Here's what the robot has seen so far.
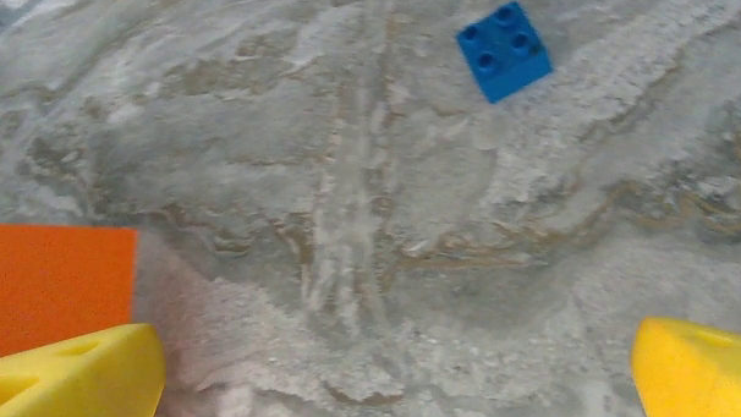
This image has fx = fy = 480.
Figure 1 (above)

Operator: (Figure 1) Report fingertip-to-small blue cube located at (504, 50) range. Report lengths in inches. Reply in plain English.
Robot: Around 5.8 inches, I'd say.
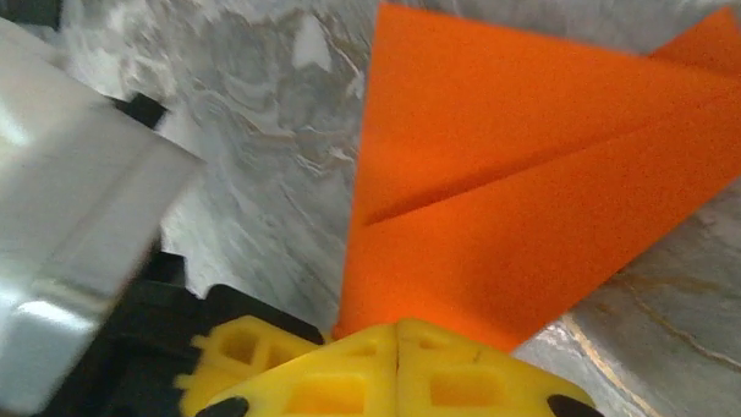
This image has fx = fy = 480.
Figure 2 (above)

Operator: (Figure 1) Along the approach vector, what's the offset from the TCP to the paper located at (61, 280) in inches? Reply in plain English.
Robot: 4.3 inches forward.
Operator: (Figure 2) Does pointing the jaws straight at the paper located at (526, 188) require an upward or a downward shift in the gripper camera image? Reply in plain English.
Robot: Up from the camera's view.
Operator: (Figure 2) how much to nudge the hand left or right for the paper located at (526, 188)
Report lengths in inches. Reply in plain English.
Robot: Best guess: 1.1 inches to the right.
